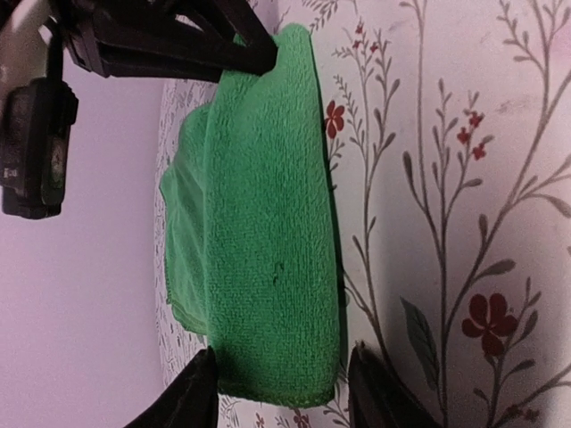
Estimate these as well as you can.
I want to know how far point x=74, y=300 is from the camera. (in inches) Number only.
Answer: 16.9
Give the depth of point x=117, y=176 relative to the camera. (in inches) Number only.
Answer: 19.5
What's the spatial distance between point x=194, y=352 and point x=117, y=176? (in inches) Number only.
Answer: 14.5
Is point x=459, y=285 farther from the camera than point x=171, y=344, or is it the other way around?
Answer: point x=171, y=344
Depth to point x=254, y=28, please. (in inches) Number only.
Answer: 4.8
